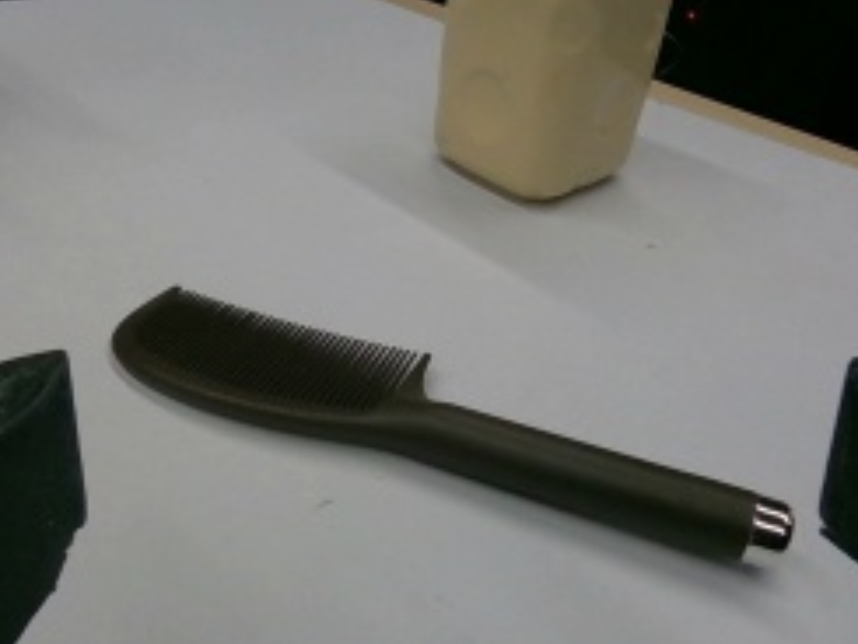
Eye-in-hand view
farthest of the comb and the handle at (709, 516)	comb
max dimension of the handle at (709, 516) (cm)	11
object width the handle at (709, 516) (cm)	2
